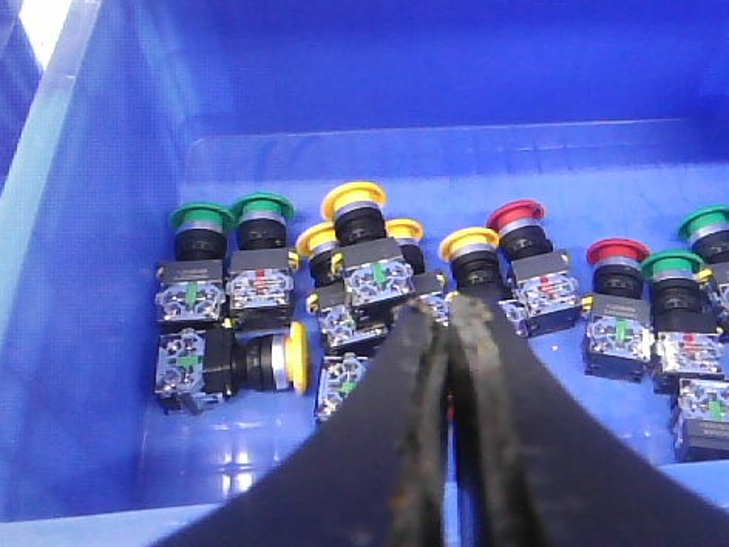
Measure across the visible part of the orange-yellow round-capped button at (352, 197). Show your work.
Actual size ≈ 3.6 cm
Opposite edges: (322, 206), (382, 189)
Apparent size = √((382 - 322)² + (206 - 189)²) = 62 px
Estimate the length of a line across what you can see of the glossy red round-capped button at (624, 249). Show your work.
Actual size ≈ 3.5 cm
Opposite edges: (587, 252), (647, 248)
Apparent size = √((647 - 587)² + (252 - 248)²) = 60 px
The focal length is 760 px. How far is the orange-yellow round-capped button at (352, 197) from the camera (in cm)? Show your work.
Distance from the camera = focal length · actual size / apparent size = 760 · 3.6 / 62 = 44.1 cm
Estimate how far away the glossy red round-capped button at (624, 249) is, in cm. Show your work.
Distance from the camera = focal length · actual size / apparent size = 760 · 3.5 / 60 = 44.3 cm
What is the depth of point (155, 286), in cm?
42.4
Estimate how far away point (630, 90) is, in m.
0.534
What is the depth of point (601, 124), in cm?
55.4
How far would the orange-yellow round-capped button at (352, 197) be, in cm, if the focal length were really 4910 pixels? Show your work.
Distance from the camera = focal length · actual size / apparent size = 4910 · 3.6 / 62 = 285.1 cm
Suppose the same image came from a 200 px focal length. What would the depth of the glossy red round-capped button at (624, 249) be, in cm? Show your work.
Distance from the camera = focal length · actual size / apparent size = 200 · 3.5 / 60 = 11.7 cm
